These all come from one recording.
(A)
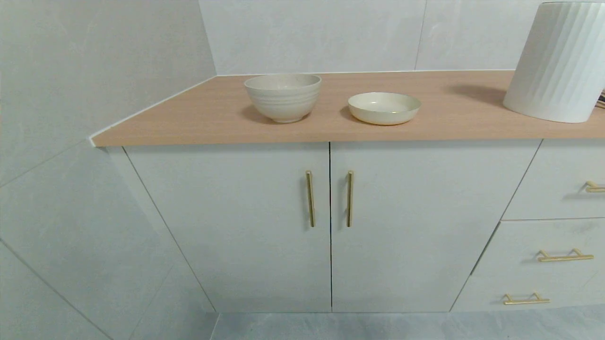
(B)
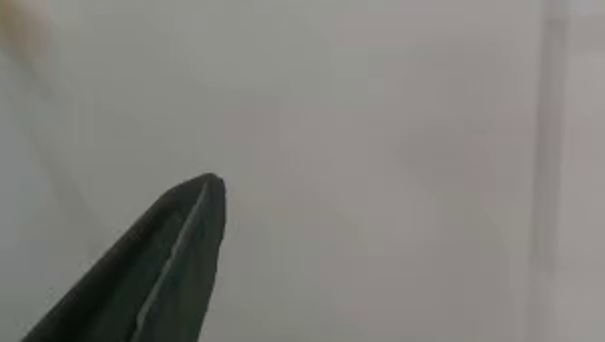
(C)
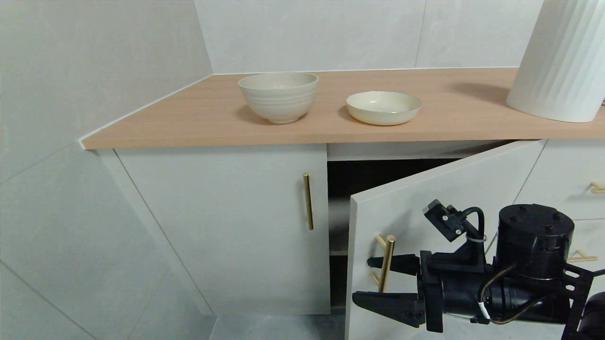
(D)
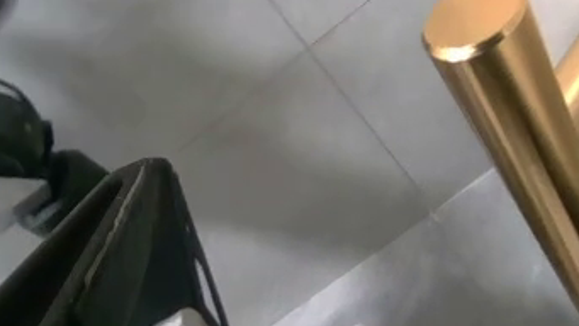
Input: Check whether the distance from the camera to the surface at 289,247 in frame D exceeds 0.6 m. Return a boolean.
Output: True
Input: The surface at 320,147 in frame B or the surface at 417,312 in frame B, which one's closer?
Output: The closer one is the surface at 320,147 in frame B.
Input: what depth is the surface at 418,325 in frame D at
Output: Maybe 0.826 m.
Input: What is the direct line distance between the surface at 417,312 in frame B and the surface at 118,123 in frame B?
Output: Just about 0.332 m.
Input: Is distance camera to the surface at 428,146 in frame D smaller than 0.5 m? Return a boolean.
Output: False
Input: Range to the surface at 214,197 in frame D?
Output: Maybe 0.786 m.
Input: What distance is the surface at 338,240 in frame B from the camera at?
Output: Maybe 0.604 m.
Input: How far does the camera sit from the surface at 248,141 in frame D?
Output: I'd estimate 0.725 m.
